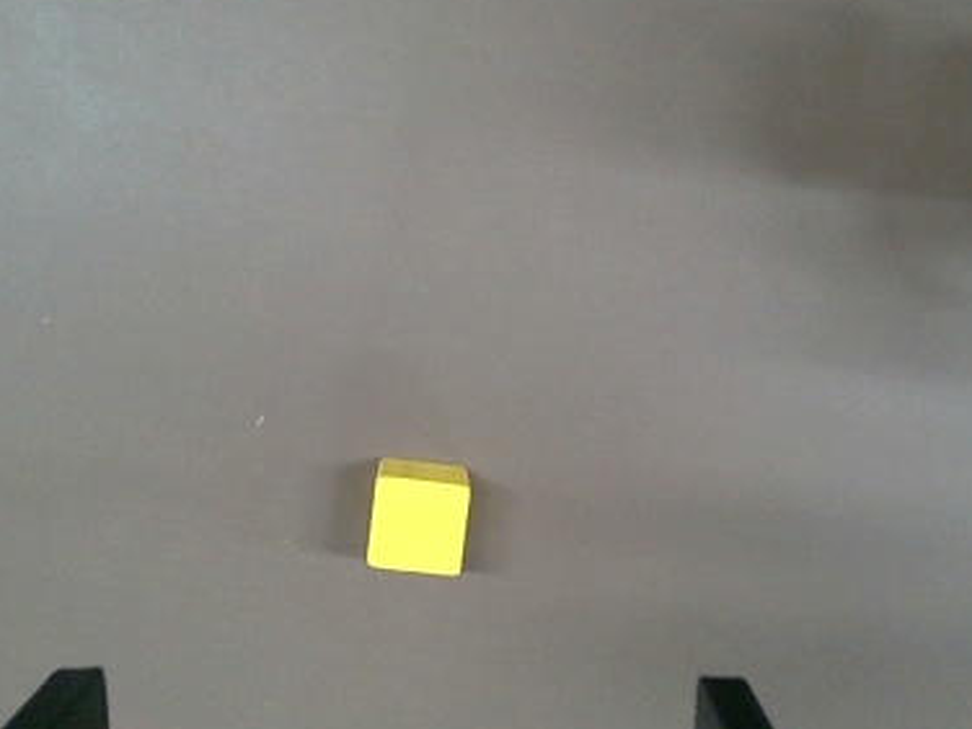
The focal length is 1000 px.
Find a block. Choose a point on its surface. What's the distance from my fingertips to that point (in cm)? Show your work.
Where the fingertips would meet: pixel (410, 701), depth ≈ 16.4 cm
Block: pixel (417, 518), depth ≈ 52.6 cm
Forward = object depth − fingertip depth = 52.6 − 16.4 = 36.2 cm
Right of the fingertips ≈ -2.0 cm
Down from the fingertips ≈ 3.5 cm
Total distance = √(forward² + right² + down²) = √(36.2² + (-2.0)² + 3.5²) = 36.4 cm
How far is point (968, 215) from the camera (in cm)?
57.1
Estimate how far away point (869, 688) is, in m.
0.598
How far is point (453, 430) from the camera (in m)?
0.572
